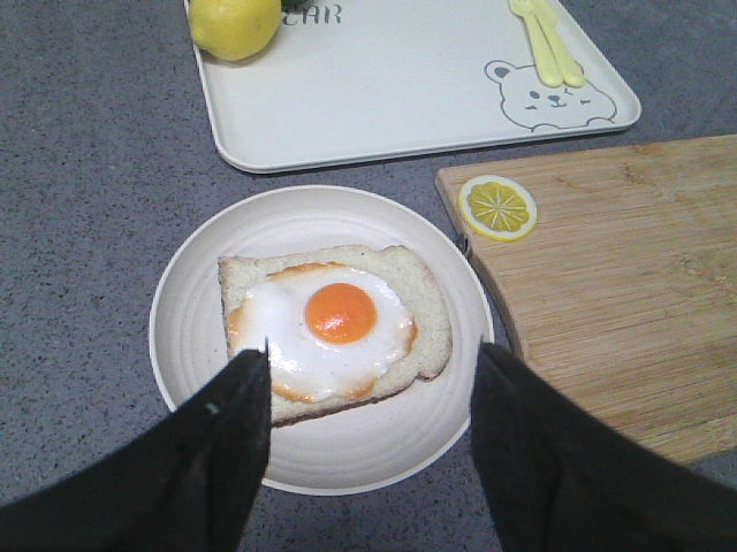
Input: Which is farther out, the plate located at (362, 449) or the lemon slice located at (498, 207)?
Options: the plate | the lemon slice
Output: the lemon slice
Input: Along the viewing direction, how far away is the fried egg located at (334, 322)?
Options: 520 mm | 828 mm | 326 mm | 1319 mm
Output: 326 mm
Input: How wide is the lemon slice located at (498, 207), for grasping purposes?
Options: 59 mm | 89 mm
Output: 59 mm
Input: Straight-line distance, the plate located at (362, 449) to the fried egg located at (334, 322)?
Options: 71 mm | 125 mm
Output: 71 mm
